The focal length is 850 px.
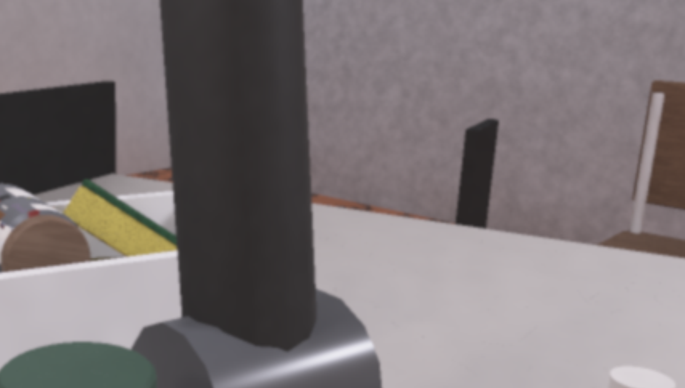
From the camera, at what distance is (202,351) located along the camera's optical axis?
1.365 ft

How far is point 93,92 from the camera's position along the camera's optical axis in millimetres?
1393

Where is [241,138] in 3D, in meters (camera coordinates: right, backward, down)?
(-0.050, -0.423, -0.028)

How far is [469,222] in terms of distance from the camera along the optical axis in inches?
108.74

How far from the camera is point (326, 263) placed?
3.396 feet

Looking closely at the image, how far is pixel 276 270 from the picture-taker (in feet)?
1.428

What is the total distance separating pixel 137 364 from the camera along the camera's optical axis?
35.8 cm

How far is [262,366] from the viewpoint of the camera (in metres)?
0.428

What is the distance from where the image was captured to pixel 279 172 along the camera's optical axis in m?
0.432

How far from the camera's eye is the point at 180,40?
0.424 metres

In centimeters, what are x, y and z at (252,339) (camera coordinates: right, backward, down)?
(-4.6, -43.3, 7.5)
